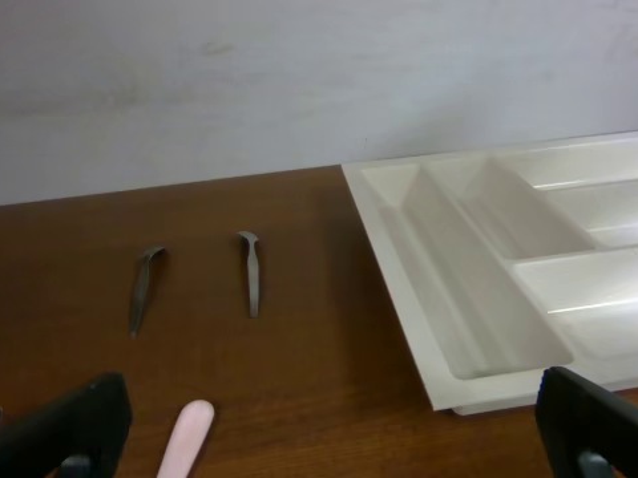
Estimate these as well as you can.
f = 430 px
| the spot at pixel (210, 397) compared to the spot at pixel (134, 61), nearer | the spot at pixel (210, 397) |
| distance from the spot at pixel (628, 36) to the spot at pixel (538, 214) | 390 mm |
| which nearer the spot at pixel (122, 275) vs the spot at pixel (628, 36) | the spot at pixel (122, 275) |
